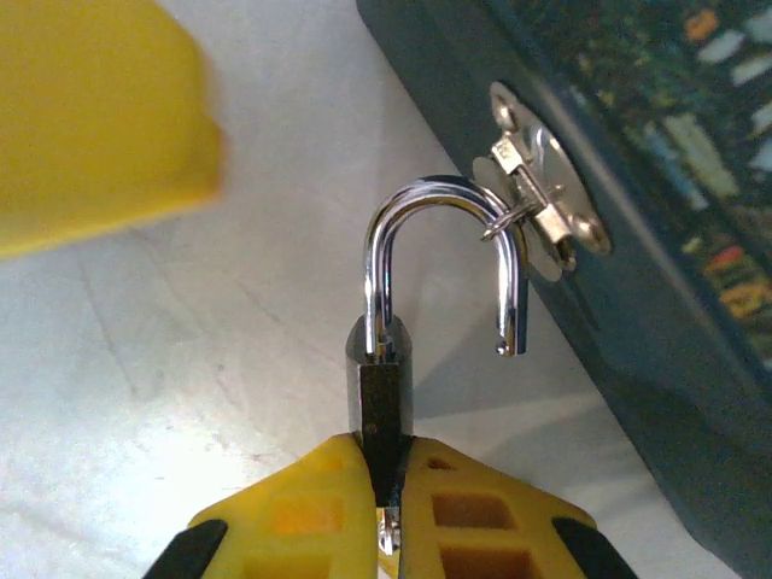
L/R offset to the silvery shackle at column 444, row 198 from the tips?
Right 0.8 cm.
How should the jaws travel relative to themselves to get to the padlock at column 380, row 387?
A) left 0.1 cm, up 2.1 cm, back 0.2 cm B) left 0.1 cm, down 2.1 cm, back 0.2 cm
A
what depth is the key at column 386, row 531 at
A) 9.1 cm B) 14.4 cm C) 3.7 cm D) 5.8 cm
A
How much higher or lower than the tool line is the silvery shackle at column 444, row 198, as seen by the wrist camera?
A) down 5.3 cm B) up 5.3 cm
B
